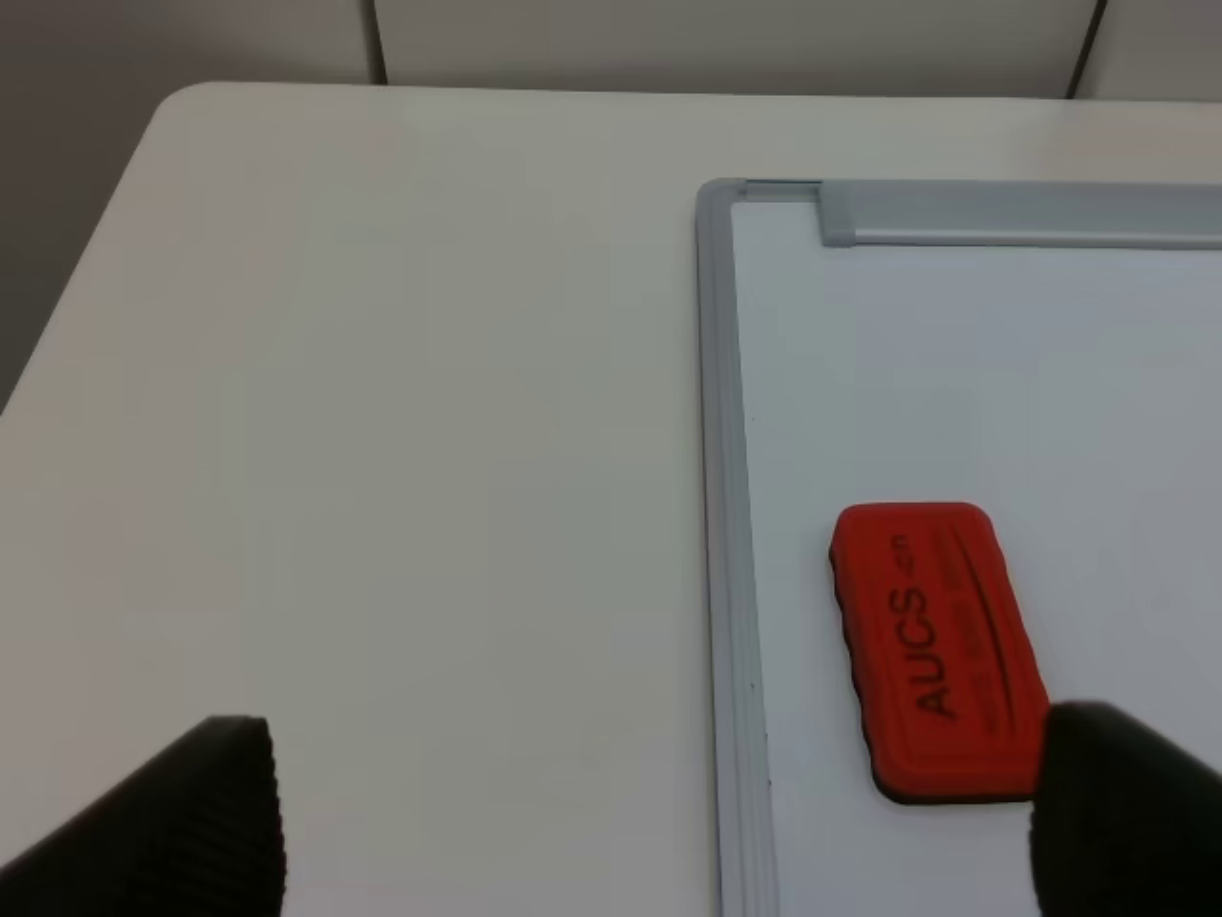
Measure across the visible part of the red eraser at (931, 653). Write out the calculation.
Actual size ≈ 5.7 cm
Opposite edges: (851, 670), (1023, 635)
Size in the image = sqrt((1023 - 851)^2 + (670 - 635)^2) = 176 px
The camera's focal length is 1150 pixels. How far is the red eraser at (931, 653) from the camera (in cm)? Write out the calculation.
Distance = focal length * actual size / size in the image = 1150 * 5.7 / 176 = 37.2 cm
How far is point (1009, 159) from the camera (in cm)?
60.9
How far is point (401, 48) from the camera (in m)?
0.65
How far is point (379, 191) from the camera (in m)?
0.58
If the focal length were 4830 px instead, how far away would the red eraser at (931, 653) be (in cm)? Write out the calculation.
Distance = focal length * actual size / size in the image = 4830 * 5.7 / 176 = 156.4 cm
